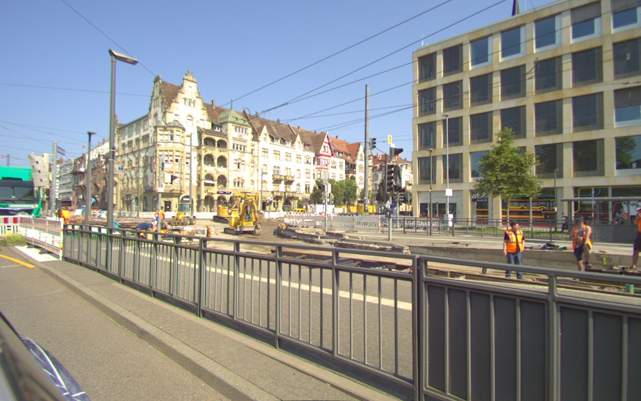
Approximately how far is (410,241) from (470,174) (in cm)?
2209

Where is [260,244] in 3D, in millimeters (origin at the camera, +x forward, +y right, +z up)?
(19715, -3283, -2574)

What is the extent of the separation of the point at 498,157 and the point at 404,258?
50.4ft

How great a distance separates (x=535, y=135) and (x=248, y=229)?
26.5 meters

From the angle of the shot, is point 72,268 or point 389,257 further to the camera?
point 389,257

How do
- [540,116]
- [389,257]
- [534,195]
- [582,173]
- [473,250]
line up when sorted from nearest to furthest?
[473,250]
[389,257]
[534,195]
[582,173]
[540,116]

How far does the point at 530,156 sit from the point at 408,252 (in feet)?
54.0

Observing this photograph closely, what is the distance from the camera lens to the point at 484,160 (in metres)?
26.3

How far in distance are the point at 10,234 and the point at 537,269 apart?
1899 centimetres

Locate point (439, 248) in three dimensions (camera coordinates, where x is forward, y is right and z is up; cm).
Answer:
(1324, 491, -190)

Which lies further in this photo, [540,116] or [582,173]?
[540,116]

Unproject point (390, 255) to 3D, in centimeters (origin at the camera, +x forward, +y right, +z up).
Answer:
(1466, 328, -241)

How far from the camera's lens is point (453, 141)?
114ft

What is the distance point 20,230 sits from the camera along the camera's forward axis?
12890mm

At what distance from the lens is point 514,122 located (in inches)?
1226

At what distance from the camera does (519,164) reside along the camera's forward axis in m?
24.9

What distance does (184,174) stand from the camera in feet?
193

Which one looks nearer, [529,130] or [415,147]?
[529,130]

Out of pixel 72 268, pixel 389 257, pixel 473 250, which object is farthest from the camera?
pixel 389 257

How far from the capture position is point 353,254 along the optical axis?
15.3 m

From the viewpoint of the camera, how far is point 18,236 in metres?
12.4

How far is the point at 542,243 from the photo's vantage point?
42.8ft

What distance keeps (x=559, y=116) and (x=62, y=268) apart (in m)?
35.3
